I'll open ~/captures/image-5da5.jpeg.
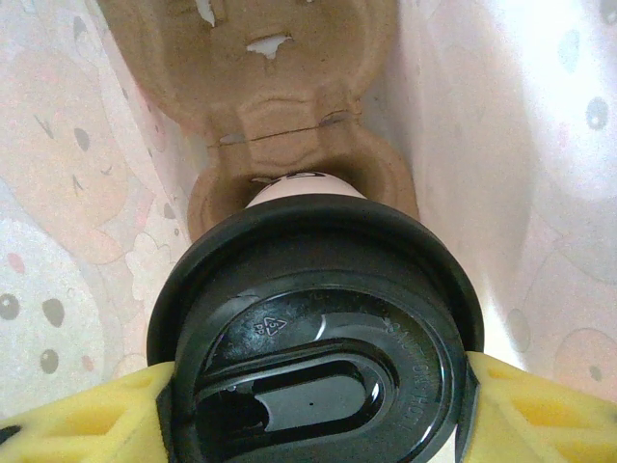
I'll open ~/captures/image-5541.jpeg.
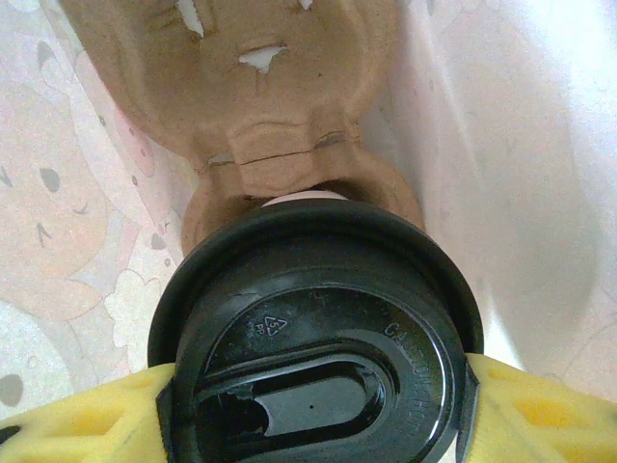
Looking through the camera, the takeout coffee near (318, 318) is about 0.078m away.
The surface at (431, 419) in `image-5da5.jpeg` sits 0.087m from the camera.
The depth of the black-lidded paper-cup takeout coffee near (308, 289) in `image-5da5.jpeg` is 0.076m.
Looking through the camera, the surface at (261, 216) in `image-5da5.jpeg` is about 0.085m away.
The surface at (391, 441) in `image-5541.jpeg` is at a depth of 0.087m.
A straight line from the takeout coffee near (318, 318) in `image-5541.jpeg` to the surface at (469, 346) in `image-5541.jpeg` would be 0.048m long.
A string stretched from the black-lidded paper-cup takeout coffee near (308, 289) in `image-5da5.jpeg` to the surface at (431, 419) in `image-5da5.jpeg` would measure 0.045m.
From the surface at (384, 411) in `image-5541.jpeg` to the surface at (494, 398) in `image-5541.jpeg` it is 0.025m.
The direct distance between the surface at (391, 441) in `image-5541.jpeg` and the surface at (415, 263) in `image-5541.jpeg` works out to 0.042m.
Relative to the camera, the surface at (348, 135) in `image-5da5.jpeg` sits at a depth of 0.165m.
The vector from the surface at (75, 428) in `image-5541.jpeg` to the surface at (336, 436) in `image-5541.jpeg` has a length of 0.053m.
